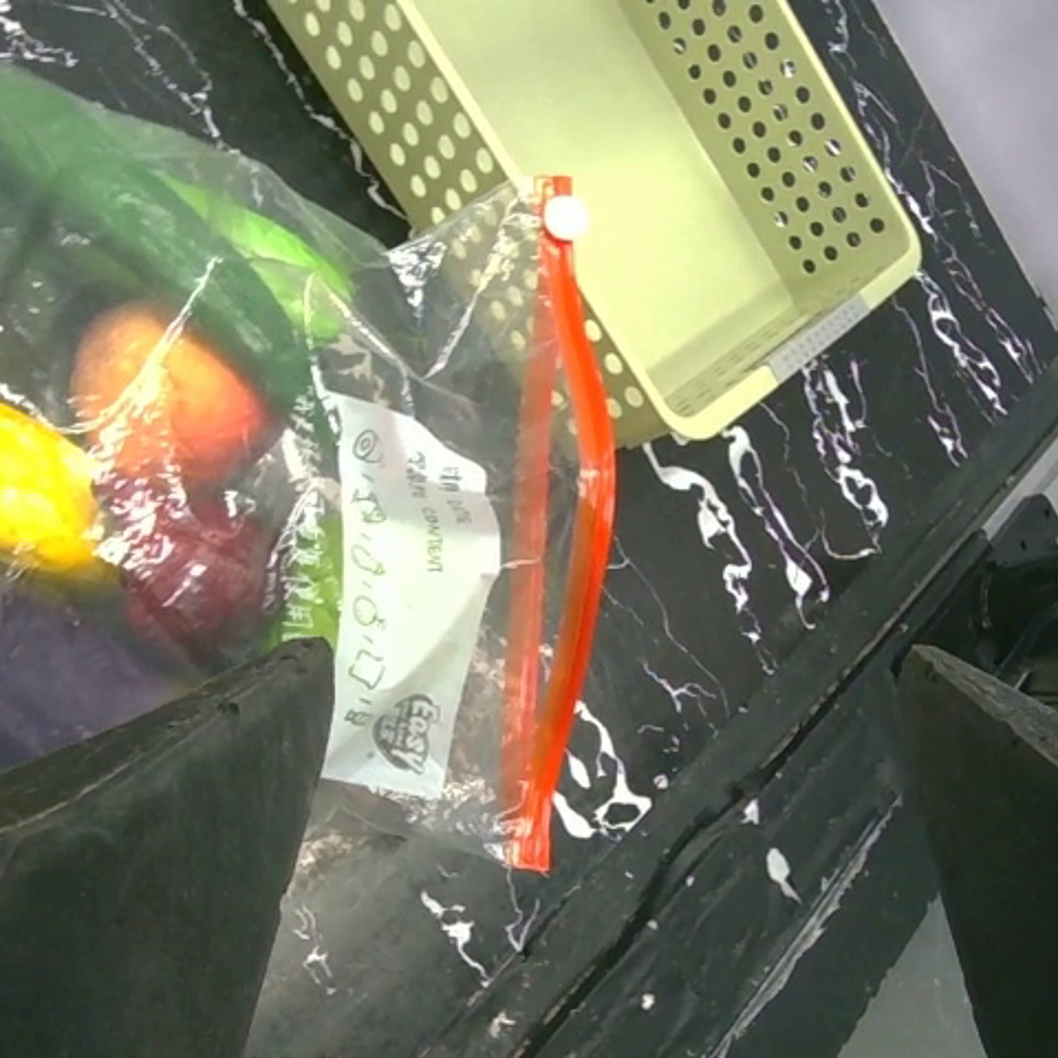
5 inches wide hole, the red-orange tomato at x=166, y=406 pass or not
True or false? True.
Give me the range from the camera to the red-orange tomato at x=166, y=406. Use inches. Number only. 11.1
